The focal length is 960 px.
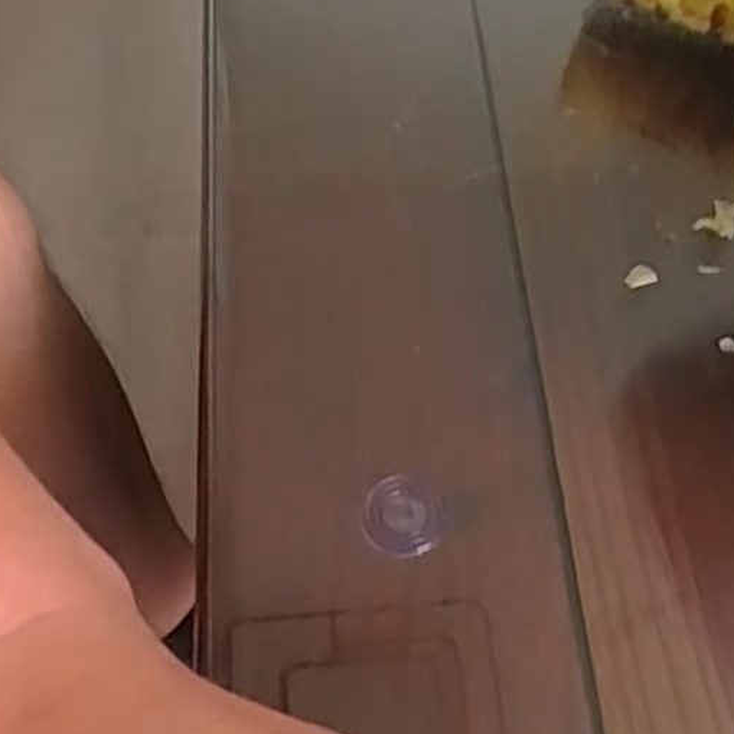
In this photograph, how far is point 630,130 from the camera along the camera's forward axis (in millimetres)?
373

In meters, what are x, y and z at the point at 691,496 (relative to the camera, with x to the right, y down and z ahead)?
(0.088, 0.036, 0.256)

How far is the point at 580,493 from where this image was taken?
25.5 centimetres

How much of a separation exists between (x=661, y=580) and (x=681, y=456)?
39 millimetres

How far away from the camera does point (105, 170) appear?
1058mm

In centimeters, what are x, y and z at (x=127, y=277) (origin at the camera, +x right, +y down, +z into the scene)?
(-22.2, -7.7, 92.6)

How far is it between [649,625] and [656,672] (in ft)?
0.040

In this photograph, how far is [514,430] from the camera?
26.5 centimetres

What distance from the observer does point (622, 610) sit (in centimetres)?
23.6

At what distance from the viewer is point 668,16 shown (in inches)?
13.40

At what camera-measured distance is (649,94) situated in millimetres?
362

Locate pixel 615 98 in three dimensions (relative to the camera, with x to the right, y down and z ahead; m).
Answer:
(0.092, -0.096, 0.370)

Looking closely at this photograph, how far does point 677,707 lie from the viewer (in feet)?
0.731

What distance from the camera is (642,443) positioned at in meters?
0.266
